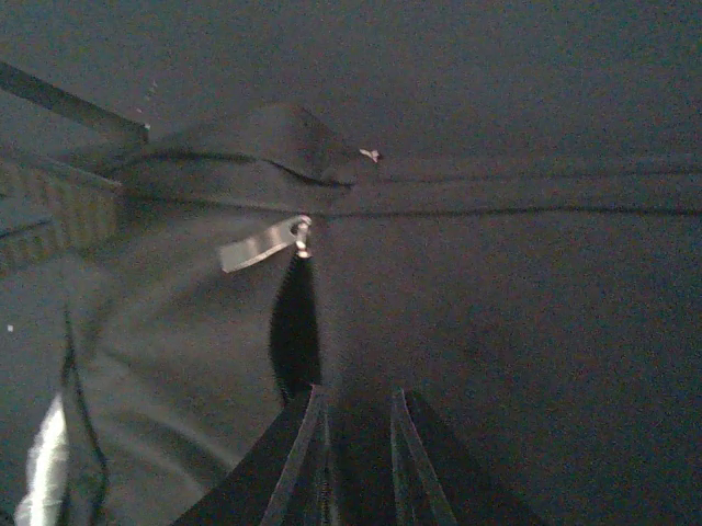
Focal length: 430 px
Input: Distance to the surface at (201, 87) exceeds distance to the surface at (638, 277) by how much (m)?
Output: 0.124 metres
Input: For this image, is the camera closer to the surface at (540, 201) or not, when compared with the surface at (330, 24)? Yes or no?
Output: yes
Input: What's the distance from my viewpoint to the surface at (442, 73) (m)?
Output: 0.313 metres
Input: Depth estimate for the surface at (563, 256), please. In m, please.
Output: 0.236 metres
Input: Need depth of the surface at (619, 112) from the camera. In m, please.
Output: 0.277 metres
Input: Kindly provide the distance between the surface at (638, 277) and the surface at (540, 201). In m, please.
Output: 0.070 metres
